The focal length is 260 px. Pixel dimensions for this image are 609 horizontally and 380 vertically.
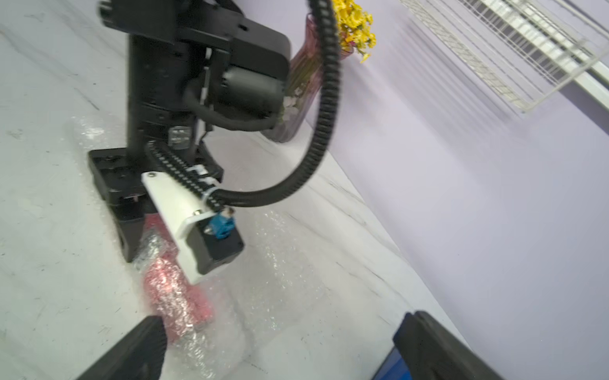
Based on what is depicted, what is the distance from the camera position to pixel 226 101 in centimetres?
17.9

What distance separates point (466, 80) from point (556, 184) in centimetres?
20.7

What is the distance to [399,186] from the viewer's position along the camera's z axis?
598 mm

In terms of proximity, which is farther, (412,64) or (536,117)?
(412,64)

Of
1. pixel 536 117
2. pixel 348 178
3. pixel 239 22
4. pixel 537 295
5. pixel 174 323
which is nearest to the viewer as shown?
pixel 239 22

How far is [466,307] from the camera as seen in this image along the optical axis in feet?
1.840

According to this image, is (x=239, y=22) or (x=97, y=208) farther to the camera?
(x=97, y=208)

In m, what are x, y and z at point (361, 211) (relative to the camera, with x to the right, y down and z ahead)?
(0.122, 0.042, 0.590)

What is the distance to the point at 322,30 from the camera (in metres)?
0.110

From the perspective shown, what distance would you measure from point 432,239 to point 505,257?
117 mm

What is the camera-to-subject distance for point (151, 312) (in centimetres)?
27.4

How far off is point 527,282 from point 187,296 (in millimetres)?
554

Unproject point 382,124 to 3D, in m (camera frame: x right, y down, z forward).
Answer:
(0.169, -0.135, 0.593)

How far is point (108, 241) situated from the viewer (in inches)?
11.18

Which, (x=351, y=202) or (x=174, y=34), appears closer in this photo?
(x=174, y=34)

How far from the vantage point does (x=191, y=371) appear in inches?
10.62

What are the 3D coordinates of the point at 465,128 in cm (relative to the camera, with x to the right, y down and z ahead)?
(29.1, -10.7, 50.3)

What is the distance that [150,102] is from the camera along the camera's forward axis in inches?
7.04

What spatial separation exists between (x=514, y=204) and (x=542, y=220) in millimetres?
41

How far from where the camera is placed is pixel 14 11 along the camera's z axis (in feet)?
1.199

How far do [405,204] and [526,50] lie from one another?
309 millimetres

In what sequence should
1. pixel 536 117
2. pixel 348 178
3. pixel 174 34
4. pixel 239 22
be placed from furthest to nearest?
pixel 348 178, pixel 536 117, pixel 239 22, pixel 174 34

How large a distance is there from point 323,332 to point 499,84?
46.7cm
